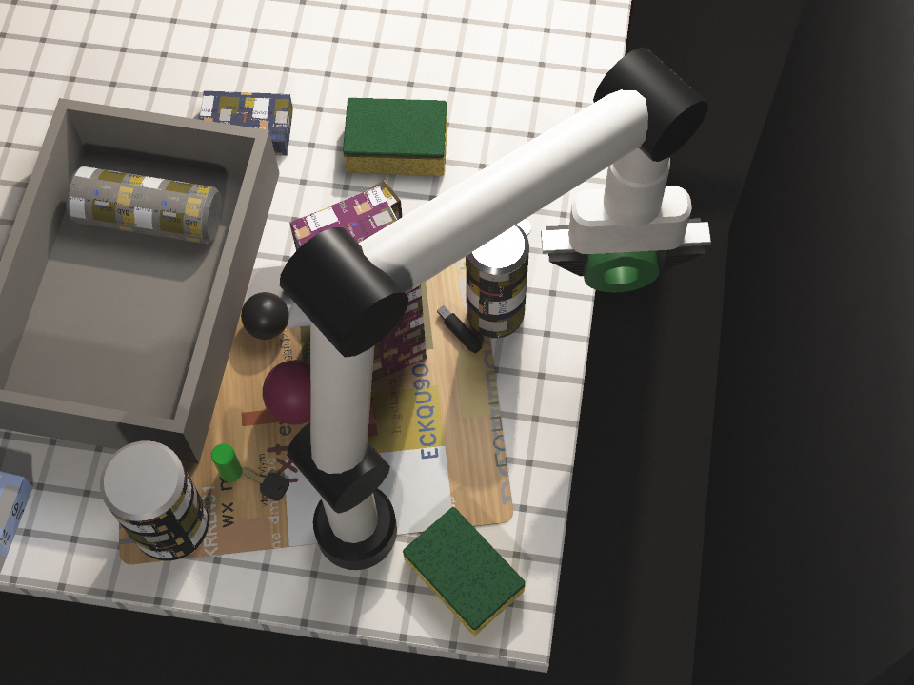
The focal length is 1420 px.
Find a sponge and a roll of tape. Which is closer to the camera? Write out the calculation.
Sponge: at (395, 136), depth ≈ 133.1 cm
Roll of tape: at (621, 270), depth ≈ 118.7 cm
Comparison: 118.7 < 133.1
Answer: roll of tape
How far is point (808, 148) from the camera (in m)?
1.598
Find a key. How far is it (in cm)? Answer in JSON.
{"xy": [269, 484], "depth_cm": 122.6}
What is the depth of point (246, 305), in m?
1.261
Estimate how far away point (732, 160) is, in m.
2.371
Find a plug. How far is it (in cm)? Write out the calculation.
Pixel: (460, 330)
Edge pixels: (439, 308), (479, 350)
Apparent span = sqrt((479 - 439)^2 + (350 - 308)^2) = 58 px
Actual span ≈ 5.5 cm
Depth = focal length * actual span / apparent span = 1420 * 5.5 / 58 = 134.7 cm
